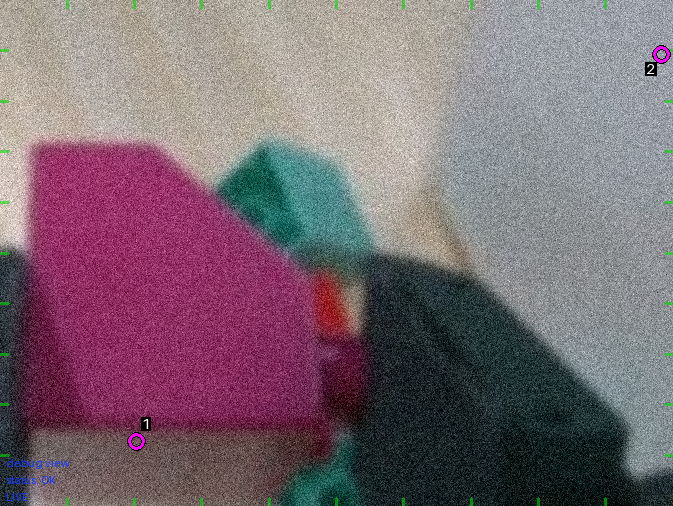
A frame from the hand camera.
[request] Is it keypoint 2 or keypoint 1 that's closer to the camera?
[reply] Should be keypoint 1.
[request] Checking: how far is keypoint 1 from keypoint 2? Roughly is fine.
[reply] Estimated: 11 cm.
